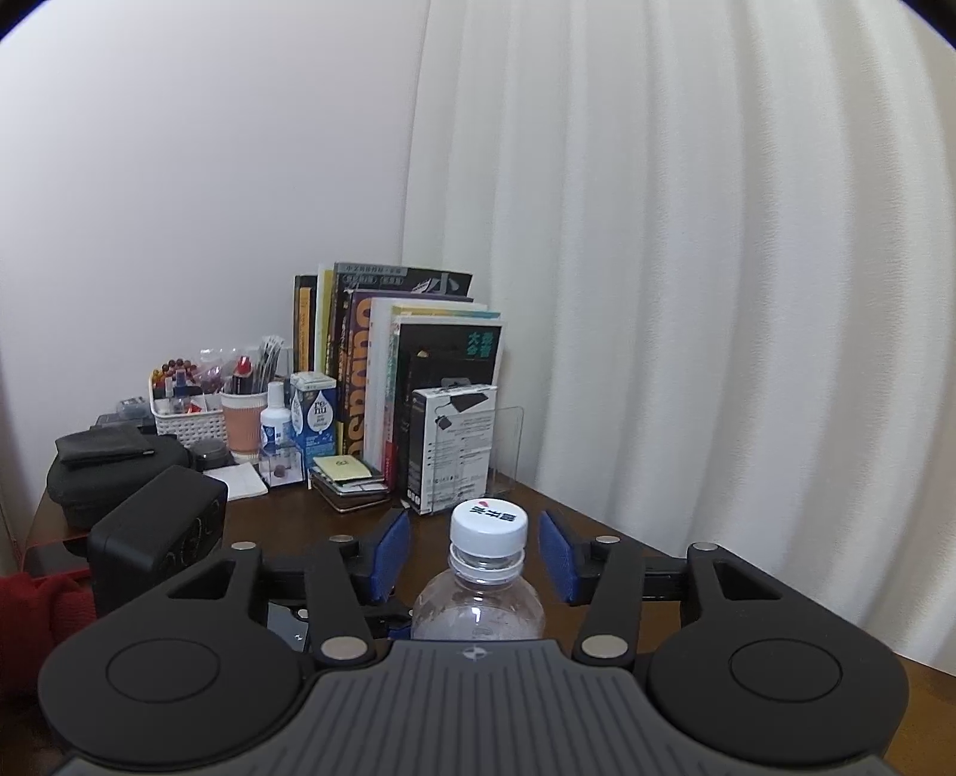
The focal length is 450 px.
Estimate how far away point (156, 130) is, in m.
0.501
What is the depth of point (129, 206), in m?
0.517
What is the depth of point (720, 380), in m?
0.443
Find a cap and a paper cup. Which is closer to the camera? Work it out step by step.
Cap: pixel (486, 526), depth ≈ 16.0 cm
Paper cup: pixel (240, 410), depth ≈ 54.8 cm
Compare the depths: 16.0 < 54.8
Closer: cap
